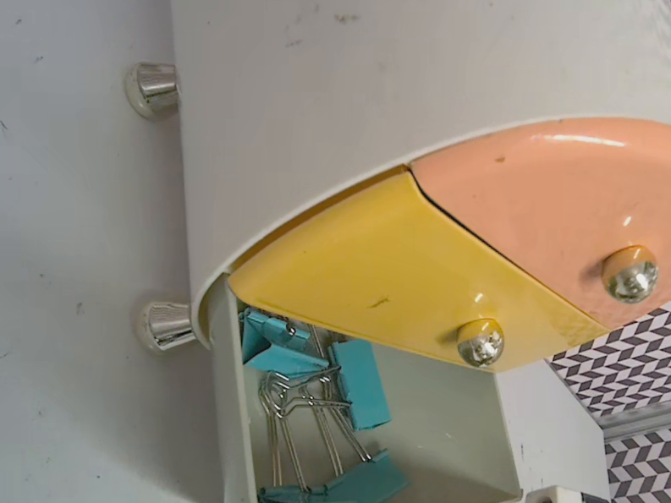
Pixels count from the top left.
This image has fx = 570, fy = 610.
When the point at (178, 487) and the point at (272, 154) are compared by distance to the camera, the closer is the point at (272, 154).
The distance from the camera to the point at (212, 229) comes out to 222 mm.
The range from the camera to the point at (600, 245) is 217 mm.
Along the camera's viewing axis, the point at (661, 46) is 206 mm out.
